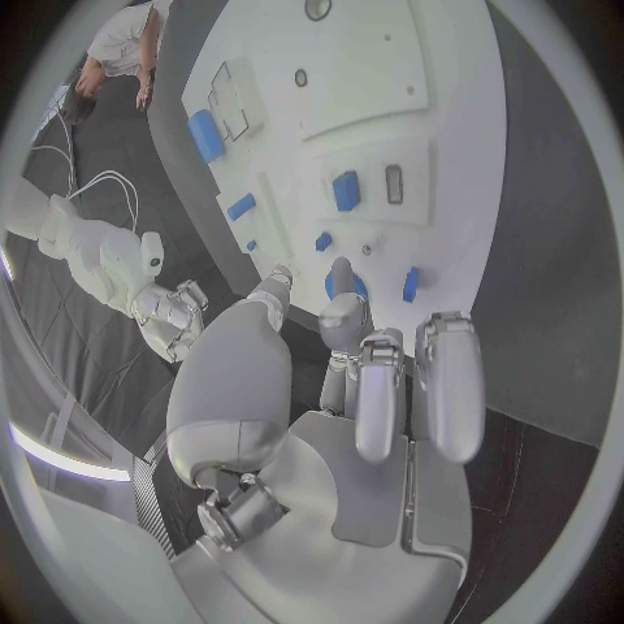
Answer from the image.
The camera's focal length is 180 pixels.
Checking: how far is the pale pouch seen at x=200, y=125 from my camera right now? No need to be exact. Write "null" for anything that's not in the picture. null
The block seen at x=343, y=190 — depth? No need to be exact. Write "null" for anything that's not in the picture. About 12 centimetres
Quick one: depth of pixel x=173, y=226? No need to be exact. About 81 centimetres
